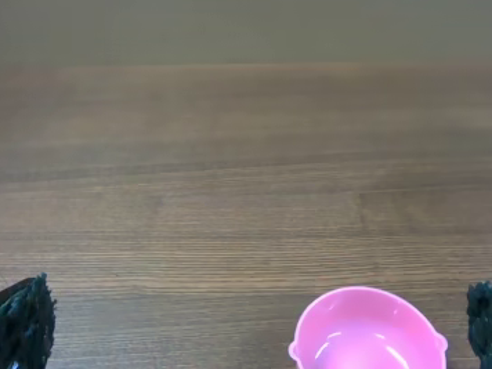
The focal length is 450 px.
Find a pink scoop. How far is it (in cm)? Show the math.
Location: (368, 350)
Endpoints: (295, 340), (445, 340)
Apparent size = 445 - 295 = 150 px
Actual size: about 7.6 cm
Distance = focal length * actual size / apparent size = 450 * 7.6 / 150 = 22.8 cm
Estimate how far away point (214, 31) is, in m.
0.59
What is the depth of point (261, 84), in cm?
55.5
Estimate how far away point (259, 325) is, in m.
0.27
